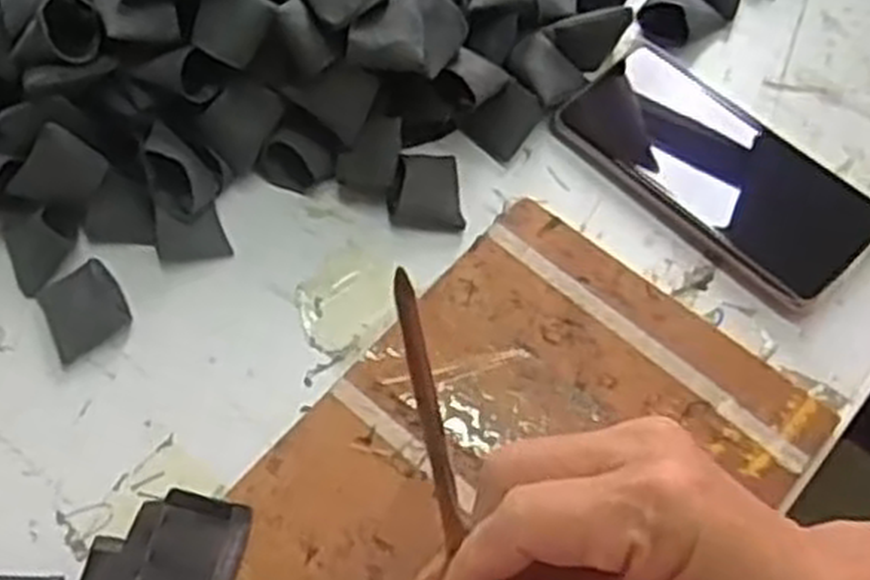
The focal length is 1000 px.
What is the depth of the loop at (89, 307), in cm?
48.9
